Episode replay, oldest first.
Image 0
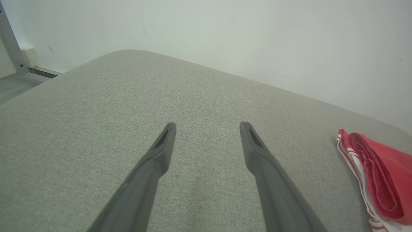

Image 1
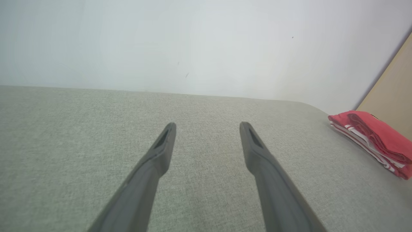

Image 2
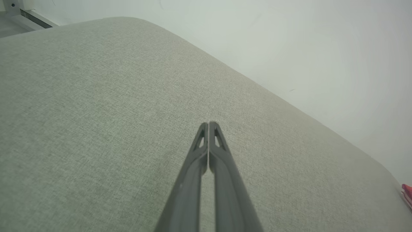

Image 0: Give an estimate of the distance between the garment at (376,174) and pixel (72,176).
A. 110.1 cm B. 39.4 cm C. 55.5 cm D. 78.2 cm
B
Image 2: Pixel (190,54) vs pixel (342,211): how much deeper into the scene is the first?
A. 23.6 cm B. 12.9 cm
B
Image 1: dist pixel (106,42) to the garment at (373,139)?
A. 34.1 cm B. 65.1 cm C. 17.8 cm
B
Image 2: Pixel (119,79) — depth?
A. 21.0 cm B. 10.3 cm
A
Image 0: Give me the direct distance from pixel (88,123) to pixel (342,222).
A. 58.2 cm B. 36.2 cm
B
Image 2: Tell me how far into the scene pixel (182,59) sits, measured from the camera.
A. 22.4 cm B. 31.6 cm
B
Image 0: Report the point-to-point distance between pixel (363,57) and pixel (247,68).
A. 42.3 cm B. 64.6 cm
A
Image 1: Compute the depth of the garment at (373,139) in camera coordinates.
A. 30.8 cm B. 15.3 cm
A
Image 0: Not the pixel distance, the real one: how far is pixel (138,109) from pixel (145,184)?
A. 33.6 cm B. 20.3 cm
B
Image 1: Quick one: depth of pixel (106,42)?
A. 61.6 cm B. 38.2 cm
B
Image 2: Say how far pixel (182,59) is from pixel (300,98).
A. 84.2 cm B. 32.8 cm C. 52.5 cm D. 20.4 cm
C
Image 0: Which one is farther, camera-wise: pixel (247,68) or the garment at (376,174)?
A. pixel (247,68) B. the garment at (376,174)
A
